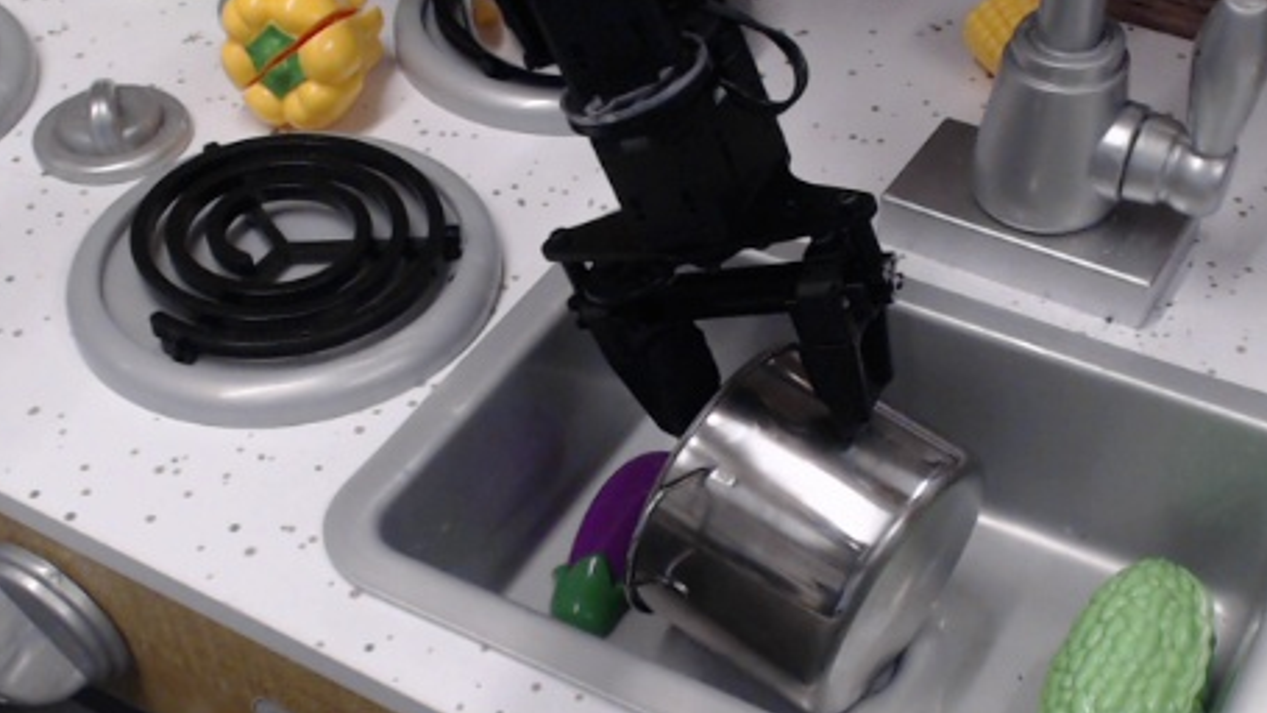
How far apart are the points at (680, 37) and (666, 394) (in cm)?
10.8
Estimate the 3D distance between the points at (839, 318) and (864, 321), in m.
0.01
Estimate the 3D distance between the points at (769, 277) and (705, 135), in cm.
4.5
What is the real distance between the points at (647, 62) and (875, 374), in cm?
11.3
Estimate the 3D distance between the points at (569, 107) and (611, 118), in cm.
1.9
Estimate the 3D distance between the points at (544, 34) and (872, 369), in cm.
13.1
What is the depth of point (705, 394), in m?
0.50
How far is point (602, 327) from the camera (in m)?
0.47
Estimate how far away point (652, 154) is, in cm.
42.5
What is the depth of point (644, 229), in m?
0.45
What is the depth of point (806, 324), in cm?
43.9
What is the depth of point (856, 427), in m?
0.46
